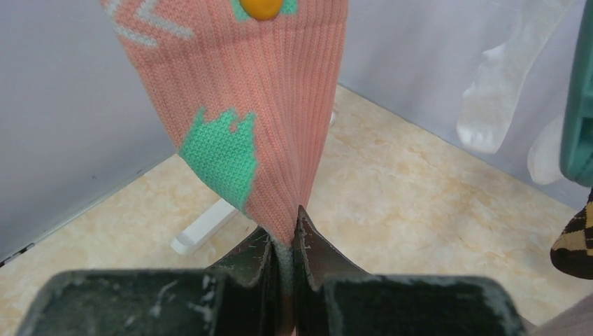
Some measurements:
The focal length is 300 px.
Query: Distance of pixel (205, 73) from camera < 0.2 meters?
Result: yes
Query: depth of pixel (322, 221)
Result: 0.473 meters
Query: How much distance separates the camera from pixel (130, 129)?
Result: 0.522 meters
Query: If I'm looking through this camera, how far away is pixel (103, 212)?
Result: 0.475 meters
Query: Give me the range from the camera to pixel (386, 24).
Result: 0.563 meters
Query: How far would I have to move to get from pixel (130, 129) to pixel (103, 212) in a straight line?
Result: 0.146 meters
Query: Pixel (322, 221) is how far from pixel (205, 73)?
Result: 0.412 meters
Query: Depth of pixel (84, 216) from the viewer?
Result: 0.470 meters
